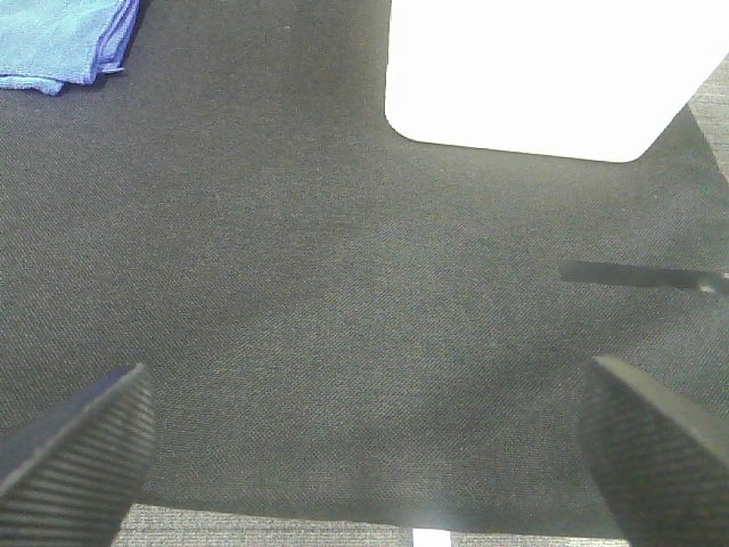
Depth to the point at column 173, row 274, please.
38.5 centimeters.

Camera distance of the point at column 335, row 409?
34.4 centimeters.

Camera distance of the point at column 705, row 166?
49.0 centimeters.

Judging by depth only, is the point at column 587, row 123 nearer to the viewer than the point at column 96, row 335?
No.

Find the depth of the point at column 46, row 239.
39.0 centimeters.

